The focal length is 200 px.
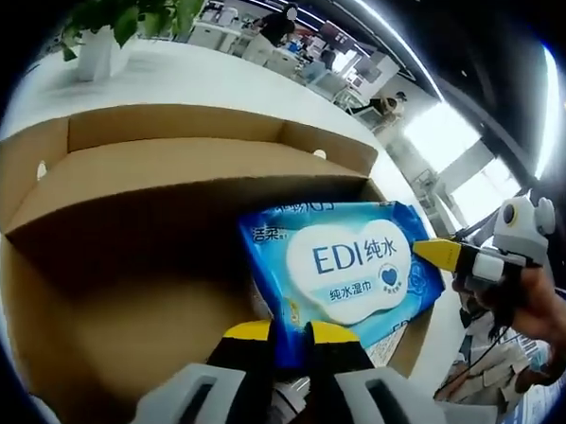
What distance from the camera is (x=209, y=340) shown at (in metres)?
0.113

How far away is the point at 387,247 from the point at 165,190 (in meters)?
0.155

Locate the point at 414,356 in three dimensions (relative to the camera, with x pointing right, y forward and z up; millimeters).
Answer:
(93, 90, -101)

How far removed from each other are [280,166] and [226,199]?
0.050 meters

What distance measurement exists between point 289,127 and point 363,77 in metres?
3.545

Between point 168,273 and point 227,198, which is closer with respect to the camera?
point 227,198

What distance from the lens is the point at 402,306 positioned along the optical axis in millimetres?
123

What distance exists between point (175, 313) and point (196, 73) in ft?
1.669

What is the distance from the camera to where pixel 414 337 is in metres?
0.112

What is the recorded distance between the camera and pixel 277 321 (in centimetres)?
9.7

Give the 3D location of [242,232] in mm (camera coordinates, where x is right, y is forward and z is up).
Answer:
(-24, 118, -12)

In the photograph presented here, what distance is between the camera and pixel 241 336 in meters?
0.080

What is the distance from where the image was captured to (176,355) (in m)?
0.094

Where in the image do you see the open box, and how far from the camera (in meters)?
[170, 171], 0.087 meters

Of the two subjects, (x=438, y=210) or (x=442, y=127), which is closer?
(x=438, y=210)

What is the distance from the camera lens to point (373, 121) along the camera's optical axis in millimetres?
2330

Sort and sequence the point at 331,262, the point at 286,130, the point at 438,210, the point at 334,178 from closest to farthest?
1. the point at 331,262
2. the point at 334,178
3. the point at 286,130
4. the point at 438,210

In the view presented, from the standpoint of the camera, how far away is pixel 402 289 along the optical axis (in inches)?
5.08
